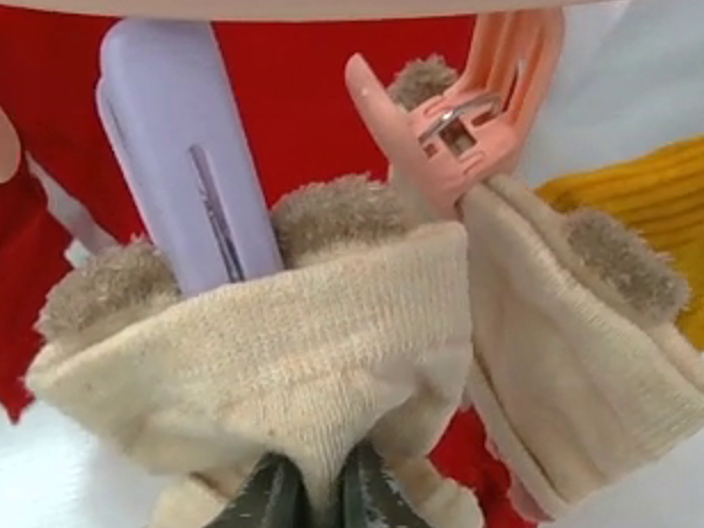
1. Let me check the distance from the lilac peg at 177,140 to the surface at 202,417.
~1.6 inches
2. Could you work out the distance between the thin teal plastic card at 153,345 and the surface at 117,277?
thin teal plastic card not found
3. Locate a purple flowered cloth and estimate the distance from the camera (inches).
not found
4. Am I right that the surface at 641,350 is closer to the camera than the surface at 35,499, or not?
yes
